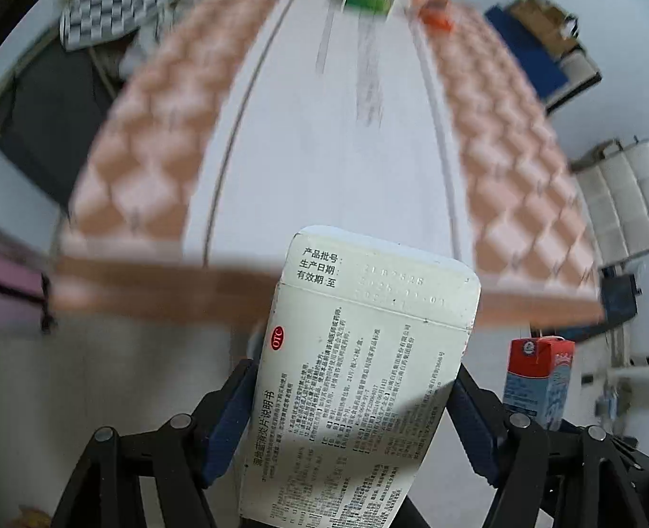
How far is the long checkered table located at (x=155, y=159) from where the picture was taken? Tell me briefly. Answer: Maybe 9.3 inches.
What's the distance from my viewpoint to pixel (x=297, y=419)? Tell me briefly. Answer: 3.9 inches or so.
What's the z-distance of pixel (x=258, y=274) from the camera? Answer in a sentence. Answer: That's 8.9 inches.
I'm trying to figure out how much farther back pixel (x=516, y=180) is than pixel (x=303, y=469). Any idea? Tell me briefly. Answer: 7.8 inches.
